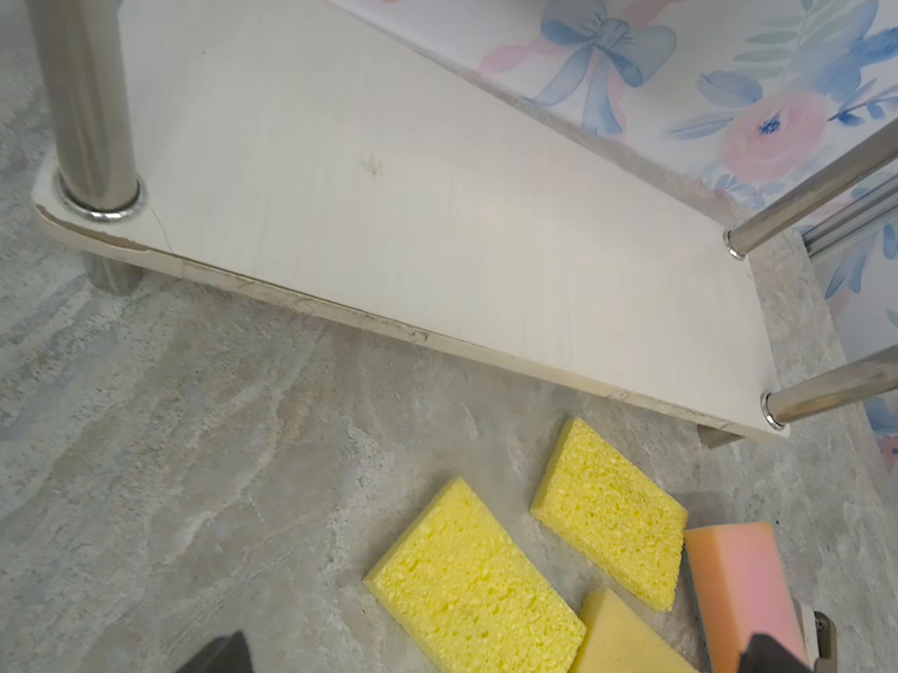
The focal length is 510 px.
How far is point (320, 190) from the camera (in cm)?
26.5
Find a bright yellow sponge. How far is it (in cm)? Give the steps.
Pixel: (456, 581)
Opposite edges: (436, 663), (540, 573)
Apparent size = √((540 − 436)² + (663 − 573)²) = 138 px
Real size ≈ 7.6 cm
Depth = focal length × real size ÷ apparent size = 510 × 7.6 ÷ 138 = 28.1 cm
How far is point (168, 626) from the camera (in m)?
0.22
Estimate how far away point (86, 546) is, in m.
0.22
